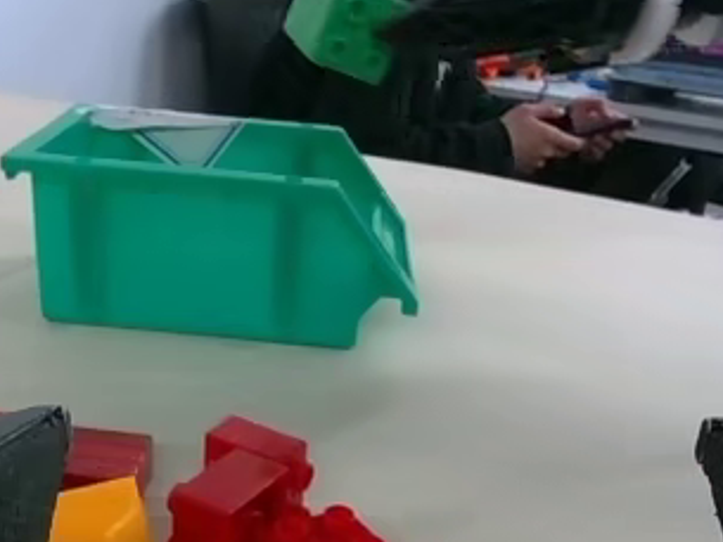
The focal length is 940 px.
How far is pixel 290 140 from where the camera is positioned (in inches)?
19.40

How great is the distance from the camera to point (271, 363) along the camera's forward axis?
15.90 inches

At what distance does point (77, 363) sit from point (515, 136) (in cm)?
90.1

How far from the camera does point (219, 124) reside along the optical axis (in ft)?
1.594

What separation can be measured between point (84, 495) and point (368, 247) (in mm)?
187

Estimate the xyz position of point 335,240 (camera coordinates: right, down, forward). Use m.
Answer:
(-0.011, -0.012, 0.403)

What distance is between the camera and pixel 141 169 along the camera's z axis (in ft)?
1.288

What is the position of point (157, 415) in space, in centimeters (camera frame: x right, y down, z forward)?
(-7.8, 5.5, 35.0)

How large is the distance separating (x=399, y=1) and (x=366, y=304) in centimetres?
12.7

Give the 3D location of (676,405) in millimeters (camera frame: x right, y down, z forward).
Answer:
(137, 59, 407)

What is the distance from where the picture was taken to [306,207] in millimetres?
399

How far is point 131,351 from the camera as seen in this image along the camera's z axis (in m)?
0.402

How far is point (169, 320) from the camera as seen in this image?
421 mm

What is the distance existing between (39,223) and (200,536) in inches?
8.28

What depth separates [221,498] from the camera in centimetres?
24.5

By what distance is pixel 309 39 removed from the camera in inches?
14.33
